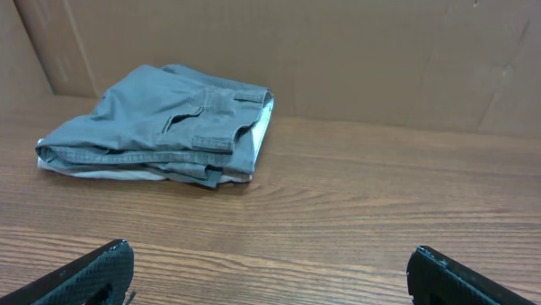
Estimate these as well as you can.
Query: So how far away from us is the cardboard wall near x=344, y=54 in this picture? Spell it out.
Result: five hundred thirty-eight millimetres
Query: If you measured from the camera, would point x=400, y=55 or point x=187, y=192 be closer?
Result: point x=187, y=192
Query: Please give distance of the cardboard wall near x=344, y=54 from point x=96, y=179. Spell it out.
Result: four hundred fifty-six millimetres
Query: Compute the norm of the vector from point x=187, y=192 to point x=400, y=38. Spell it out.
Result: four hundred forty-three millimetres
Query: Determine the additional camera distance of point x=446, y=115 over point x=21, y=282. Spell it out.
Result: three hundred twelve millimetres
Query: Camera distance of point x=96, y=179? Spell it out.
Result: four hundred three millimetres
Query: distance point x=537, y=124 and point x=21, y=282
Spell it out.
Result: eight hundred thirty-three millimetres
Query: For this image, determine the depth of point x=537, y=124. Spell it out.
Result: five hundred sixty-six millimetres
